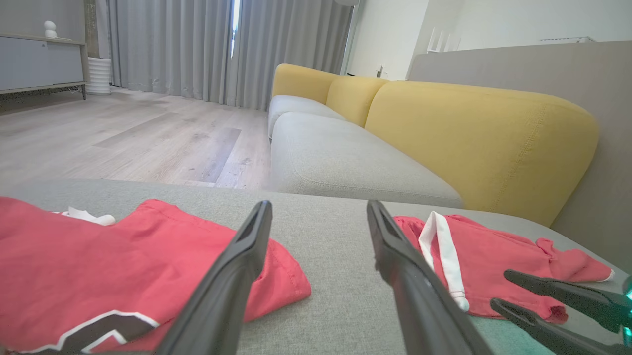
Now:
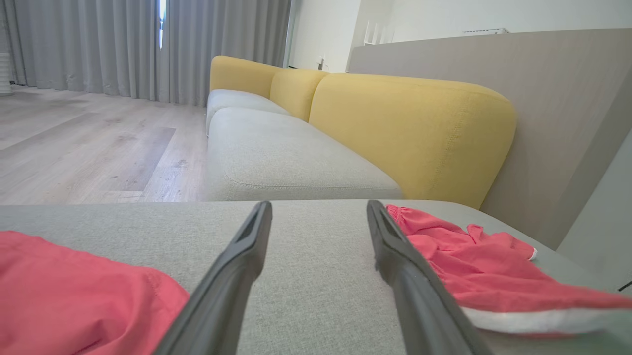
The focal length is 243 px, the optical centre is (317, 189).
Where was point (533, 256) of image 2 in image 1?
[609, 277]
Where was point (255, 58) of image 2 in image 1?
[314, 66]
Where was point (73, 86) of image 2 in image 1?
[157, 88]
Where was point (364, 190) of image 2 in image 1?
[425, 197]
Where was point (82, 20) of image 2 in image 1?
[169, 32]
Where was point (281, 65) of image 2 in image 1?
[338, 72]
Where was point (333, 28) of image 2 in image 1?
[395, 36]
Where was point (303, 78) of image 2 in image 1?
[362, 85]
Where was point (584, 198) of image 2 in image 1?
out of view
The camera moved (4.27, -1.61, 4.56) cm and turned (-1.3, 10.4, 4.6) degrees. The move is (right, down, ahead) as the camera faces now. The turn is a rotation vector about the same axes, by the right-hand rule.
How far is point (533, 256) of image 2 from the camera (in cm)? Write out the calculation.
In image 1: (609, 277)
Lens distortion: too large to triangulate
Depth by eye ≈ 39.1 cm
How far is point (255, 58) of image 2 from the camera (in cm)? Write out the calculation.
In image 1: (314, 66)
Lens distortion: small
Corrected for the turn = (314, 66) rotated by (1.3, -10.4, -4.6) degrees = (258, 59)
Shift in x = 258 − 255 = 3 px, too small to triangulate
Depth by eye ≈ 315.1 cm
